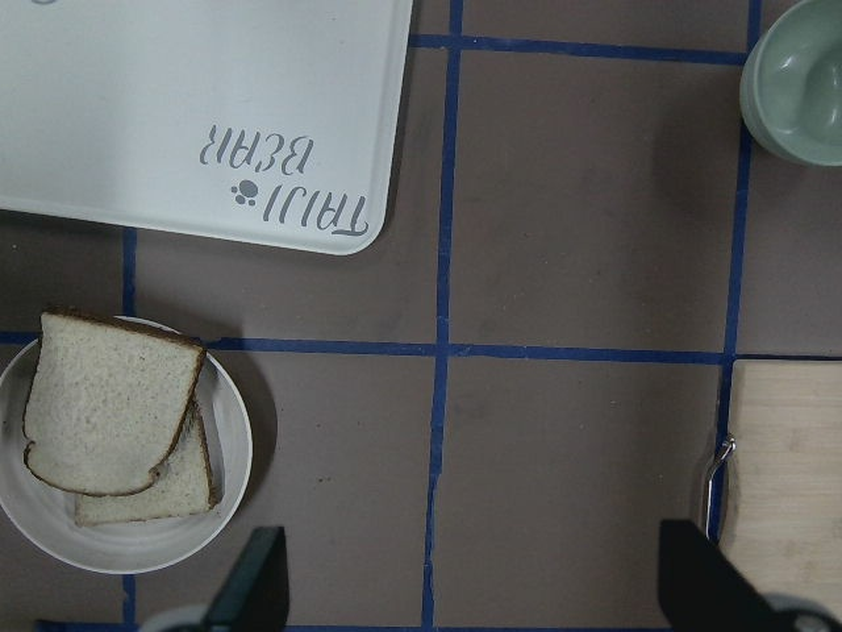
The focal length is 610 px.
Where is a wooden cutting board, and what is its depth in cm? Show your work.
Pixel: (782, 529)
Edges: (781, 361), (781, 593)
Span in the image = 593 - 361 = 232 px
True span ≈ 19.3 cm
Distance = focal length · true span / span in the image = 610 · 19.3 / 232 = 50.7 cm
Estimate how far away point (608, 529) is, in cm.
50.4
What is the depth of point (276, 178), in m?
0.466
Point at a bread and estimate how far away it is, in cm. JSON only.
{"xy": [115, 381], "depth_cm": 43.0}
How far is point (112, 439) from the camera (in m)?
0.444
